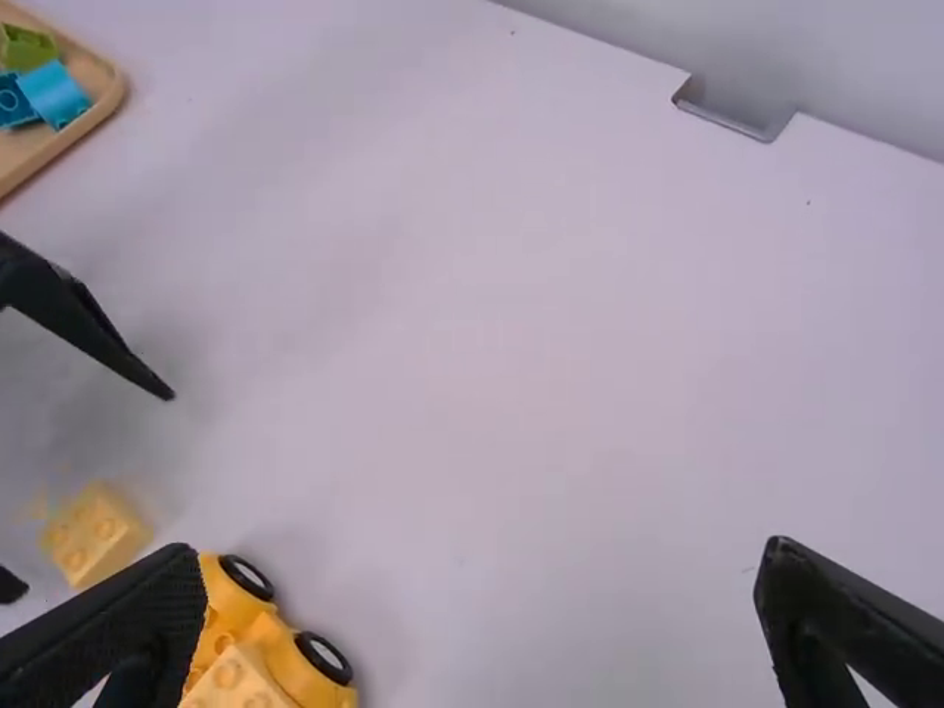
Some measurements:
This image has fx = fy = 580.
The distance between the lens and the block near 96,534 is 252 millimeters.
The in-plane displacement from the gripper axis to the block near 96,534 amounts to 167 millimeters to the left and 106 millimeters down.
